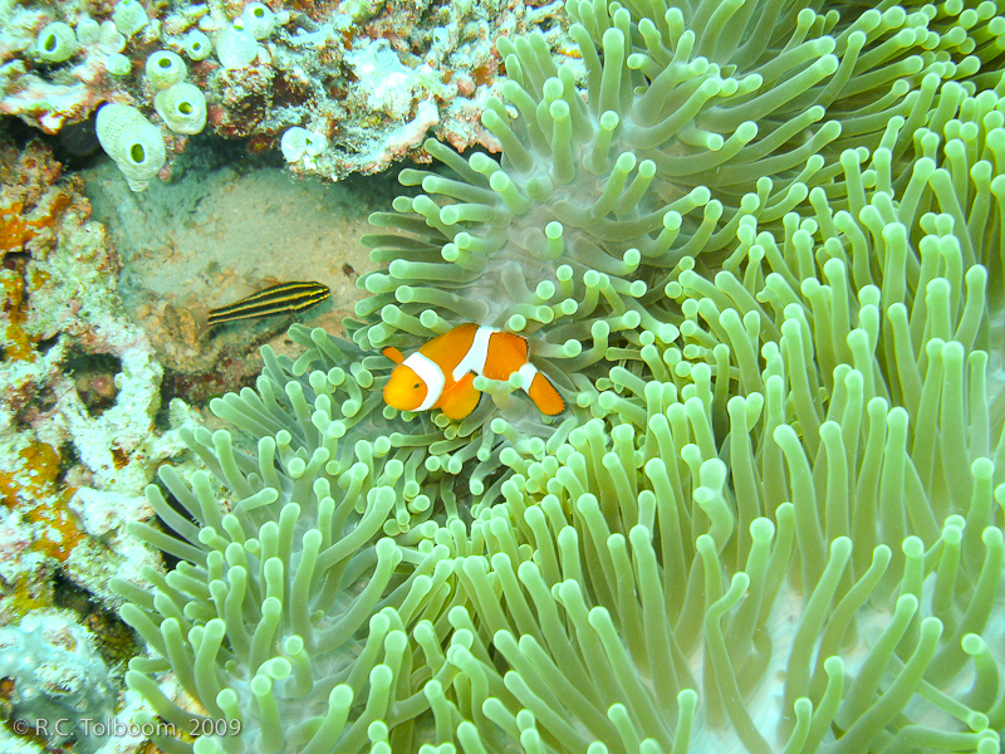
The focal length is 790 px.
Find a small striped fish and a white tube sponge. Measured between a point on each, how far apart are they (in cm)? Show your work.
Small striped fish: at (271, 302), depth ≈ 42.5 cm
White tube sponge: at (131, 143), depth ≈ 36.1 cm
Gap in the image plane ≈ 8.1 cm
Depth gap = 42.5 - 36.1 = 6.4 cm
Total distance = √(gap in the image plane² + depth gap²) = √(8.1² + 6.4²) = 10.3 cm
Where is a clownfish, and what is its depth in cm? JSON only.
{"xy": [460, 371], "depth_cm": 32.5}
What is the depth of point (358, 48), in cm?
38.1
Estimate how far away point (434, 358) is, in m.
0.324
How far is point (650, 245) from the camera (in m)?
0.319
